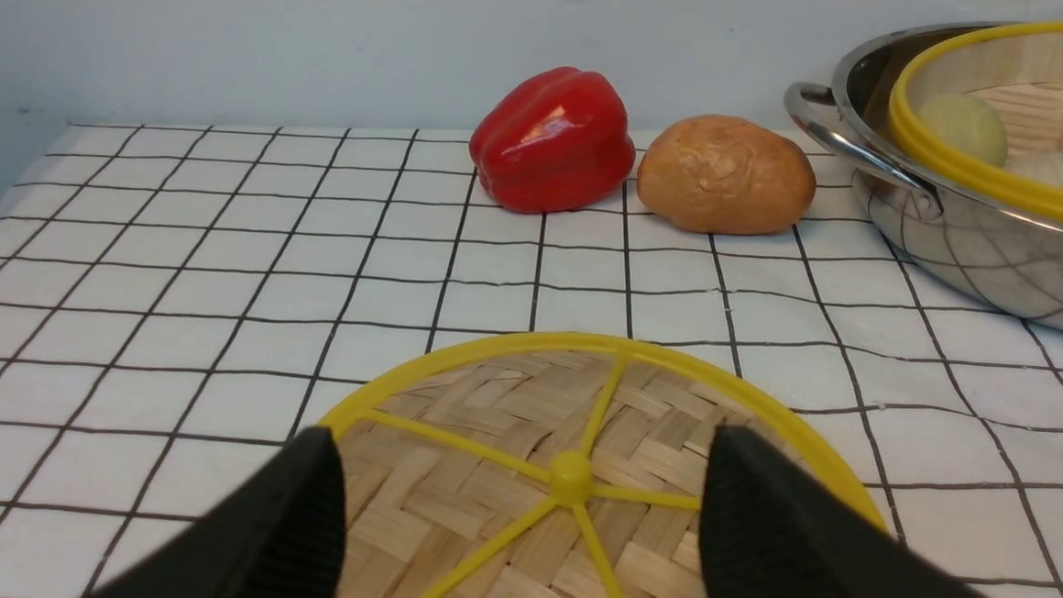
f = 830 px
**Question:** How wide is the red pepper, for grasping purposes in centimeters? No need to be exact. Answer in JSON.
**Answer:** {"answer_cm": 9}

